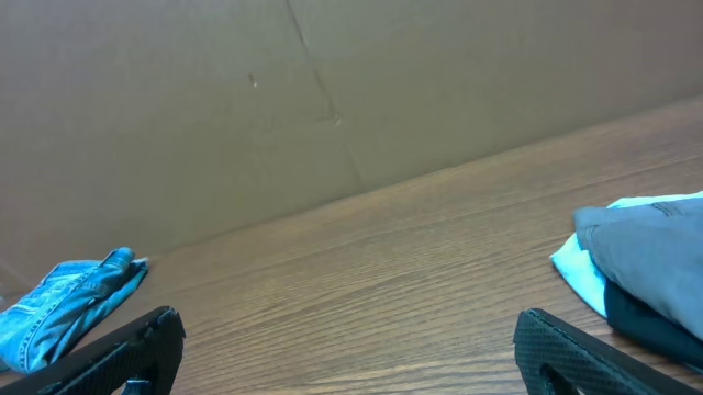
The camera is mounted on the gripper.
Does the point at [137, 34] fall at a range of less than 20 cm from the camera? no
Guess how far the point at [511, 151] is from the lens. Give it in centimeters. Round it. about 58 cm
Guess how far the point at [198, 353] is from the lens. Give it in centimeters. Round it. about 41 cm
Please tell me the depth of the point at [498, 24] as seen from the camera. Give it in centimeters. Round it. about 52 cm
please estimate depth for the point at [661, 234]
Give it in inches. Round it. about 11 in
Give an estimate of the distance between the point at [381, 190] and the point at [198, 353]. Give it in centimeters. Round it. about 37 cm
